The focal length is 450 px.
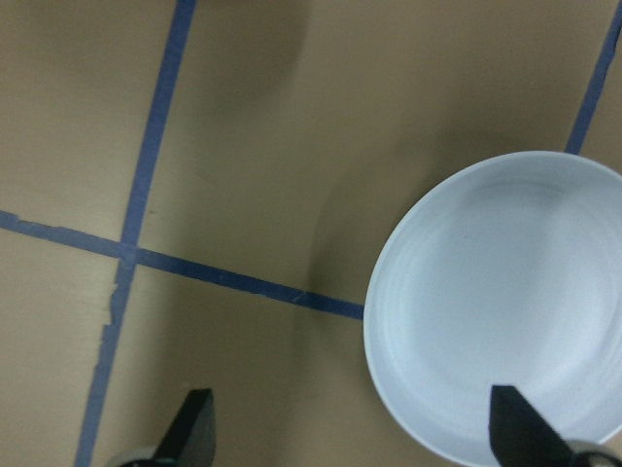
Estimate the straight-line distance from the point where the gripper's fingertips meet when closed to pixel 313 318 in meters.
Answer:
0.12

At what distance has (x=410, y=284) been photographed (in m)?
0.28

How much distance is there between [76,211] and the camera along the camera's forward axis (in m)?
0.26

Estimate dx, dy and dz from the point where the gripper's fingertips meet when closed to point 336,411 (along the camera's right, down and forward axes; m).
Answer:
(0.003, 0.056, 0.132)

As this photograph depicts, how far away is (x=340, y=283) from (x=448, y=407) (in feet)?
0.36

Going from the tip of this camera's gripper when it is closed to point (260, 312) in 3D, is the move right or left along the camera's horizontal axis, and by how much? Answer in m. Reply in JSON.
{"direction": "left", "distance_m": 0.045}

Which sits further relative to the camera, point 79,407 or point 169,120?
point 79,407

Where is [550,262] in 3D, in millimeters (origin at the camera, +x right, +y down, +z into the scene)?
(151, 17, 287)

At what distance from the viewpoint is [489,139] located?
27.2cm

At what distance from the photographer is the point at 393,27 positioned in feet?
0.84

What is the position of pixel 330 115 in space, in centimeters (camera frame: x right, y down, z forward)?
(1.0, -7.0, 26.2)

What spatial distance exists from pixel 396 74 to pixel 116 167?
0.17m

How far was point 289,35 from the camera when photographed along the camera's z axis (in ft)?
0.83

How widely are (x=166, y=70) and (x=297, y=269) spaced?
13.6cm

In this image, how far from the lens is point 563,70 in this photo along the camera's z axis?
269mm

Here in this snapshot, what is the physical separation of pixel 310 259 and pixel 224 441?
0.428 feet

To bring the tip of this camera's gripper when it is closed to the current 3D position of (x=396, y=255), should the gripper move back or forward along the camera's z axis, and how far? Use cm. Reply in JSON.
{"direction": "forward", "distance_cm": 10.1}

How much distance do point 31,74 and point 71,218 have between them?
0.08 m

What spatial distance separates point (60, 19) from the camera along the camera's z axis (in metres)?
0.24

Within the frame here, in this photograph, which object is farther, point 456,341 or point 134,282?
point 456,341

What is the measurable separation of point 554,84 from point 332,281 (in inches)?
7.04

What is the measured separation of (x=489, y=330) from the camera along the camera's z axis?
0.951 ft

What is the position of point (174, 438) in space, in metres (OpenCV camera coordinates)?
(-0.036, 0.052, 0.116)

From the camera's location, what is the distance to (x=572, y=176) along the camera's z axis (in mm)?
262

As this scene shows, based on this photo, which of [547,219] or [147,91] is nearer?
[147,91]
